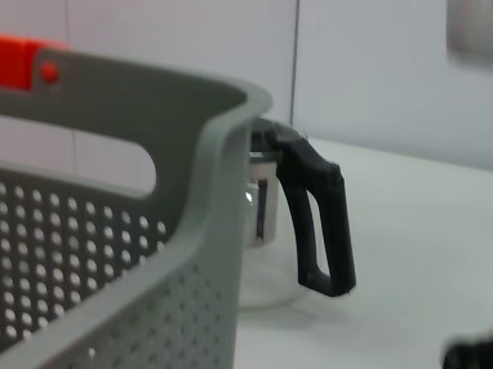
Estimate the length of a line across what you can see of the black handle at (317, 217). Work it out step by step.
Actual size ≈ 11.5 cm
Edge pixels: (294, 130), (338, 296)
Apparent size = √((338 - 294)² + (296 - 130)²) = 172 px
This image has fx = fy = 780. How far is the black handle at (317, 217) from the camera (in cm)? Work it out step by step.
Distance from the camera = focal length × actual size / apparent size = 780 × 11.5 / 172 = 52.2 cm
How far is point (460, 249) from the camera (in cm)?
68.1
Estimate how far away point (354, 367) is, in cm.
49.4
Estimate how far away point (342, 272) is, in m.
0.520
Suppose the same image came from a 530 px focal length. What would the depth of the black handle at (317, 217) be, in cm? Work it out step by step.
Distance from the camera = focal length × actual size / apparent size = 530 × 11.5 / 172 = 35.4 cm
